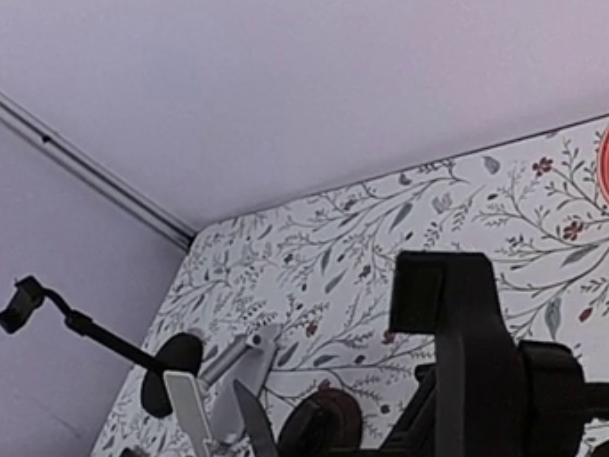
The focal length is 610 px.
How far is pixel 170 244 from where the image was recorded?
988mm

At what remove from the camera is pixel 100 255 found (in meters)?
0.911

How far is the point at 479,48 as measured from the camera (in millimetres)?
442

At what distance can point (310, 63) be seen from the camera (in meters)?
0.534

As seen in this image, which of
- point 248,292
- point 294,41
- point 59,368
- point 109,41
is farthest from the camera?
point 59,368

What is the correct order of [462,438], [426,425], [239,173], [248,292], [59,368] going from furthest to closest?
[59,368], [239,173], [248,292], [426,425], [462,438]

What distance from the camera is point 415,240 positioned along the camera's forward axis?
52.1cm

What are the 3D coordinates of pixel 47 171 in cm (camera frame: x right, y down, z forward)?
(-39.6, -8.6, 87.6)

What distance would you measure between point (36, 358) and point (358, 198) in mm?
539

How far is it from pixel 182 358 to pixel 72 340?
0.861 ft

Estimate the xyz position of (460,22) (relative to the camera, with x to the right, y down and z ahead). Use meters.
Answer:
(0.117, -0.155, 0.429)

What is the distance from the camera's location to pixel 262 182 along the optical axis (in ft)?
2.486

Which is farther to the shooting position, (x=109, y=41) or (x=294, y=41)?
(x=109, y=41)

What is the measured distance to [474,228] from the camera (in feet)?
1.541

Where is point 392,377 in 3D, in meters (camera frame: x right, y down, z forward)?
(0.066, 0.113, 0.446)

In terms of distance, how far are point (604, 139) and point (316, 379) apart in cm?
31.0

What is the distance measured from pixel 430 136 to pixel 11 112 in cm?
63.0

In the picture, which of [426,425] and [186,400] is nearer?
[426,425]

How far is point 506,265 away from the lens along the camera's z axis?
0.420 meters

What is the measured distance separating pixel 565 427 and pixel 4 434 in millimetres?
867

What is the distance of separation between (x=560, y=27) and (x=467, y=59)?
86 mm

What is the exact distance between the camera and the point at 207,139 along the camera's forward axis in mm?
720

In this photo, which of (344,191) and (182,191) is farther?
(182,191)
